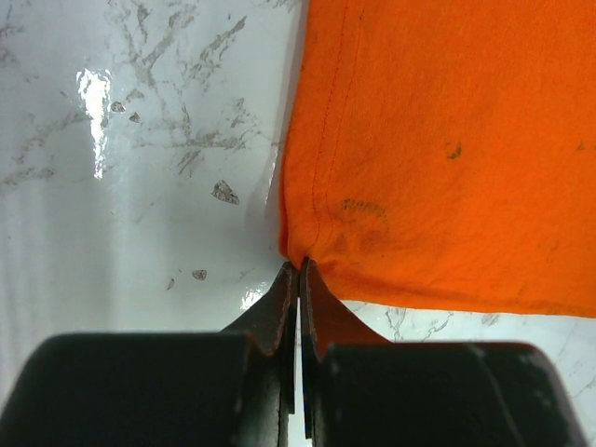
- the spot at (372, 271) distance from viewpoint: 16.1 cm.
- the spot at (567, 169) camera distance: 17.9 cm.
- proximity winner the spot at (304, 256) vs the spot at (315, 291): The spot at (315, 291).
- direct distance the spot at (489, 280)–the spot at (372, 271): 7.3 cm.
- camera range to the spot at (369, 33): 12.8 cm.
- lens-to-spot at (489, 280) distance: 18.9 cm.
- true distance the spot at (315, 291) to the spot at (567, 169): 15.4 cm.
